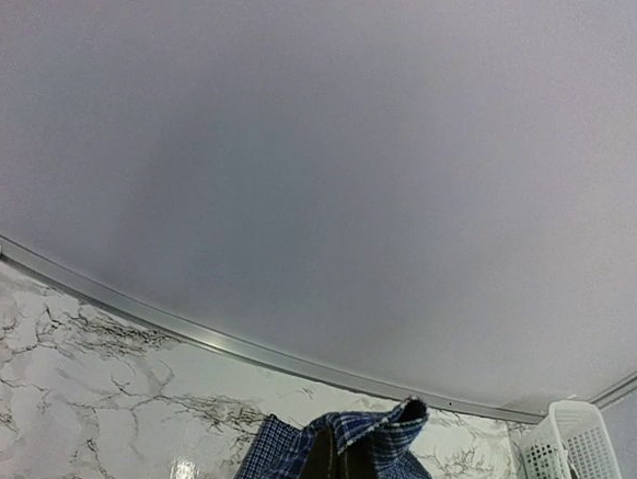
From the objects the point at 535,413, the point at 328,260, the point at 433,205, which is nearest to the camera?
the point at 433,205

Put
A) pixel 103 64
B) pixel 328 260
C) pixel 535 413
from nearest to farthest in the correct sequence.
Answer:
1. pixel 103 64
2. pixel 328 260
3. pixel 535 413

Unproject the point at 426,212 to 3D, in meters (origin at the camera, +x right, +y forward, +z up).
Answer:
(0.092, 0.306, 0.024)

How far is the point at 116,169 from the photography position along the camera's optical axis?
0.289 metres

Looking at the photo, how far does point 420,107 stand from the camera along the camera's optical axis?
0.246m

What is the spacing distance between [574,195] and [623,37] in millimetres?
151

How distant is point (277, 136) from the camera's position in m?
0.267

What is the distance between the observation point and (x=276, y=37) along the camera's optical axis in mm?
219

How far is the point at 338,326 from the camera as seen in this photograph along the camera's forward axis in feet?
1.381

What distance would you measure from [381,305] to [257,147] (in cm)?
21.6

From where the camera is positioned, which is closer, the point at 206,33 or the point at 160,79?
the point at 206,33

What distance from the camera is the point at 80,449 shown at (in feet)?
0.859

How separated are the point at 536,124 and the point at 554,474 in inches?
22.14

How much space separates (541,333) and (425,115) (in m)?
0.361

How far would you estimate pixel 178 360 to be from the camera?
15.11 inches

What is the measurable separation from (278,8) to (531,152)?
0.720 feet

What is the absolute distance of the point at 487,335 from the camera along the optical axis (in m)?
0.428

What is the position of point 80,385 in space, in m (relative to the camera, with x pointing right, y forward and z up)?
(-0.245, 0.303, -0.145)

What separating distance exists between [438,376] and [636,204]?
36.1 cm

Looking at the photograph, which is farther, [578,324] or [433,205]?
[578,324]

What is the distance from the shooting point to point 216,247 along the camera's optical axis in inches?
13.59

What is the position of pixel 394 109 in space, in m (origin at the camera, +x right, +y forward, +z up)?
(0.053, 0.248, 0.093)

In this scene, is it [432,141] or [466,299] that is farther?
[466,299]
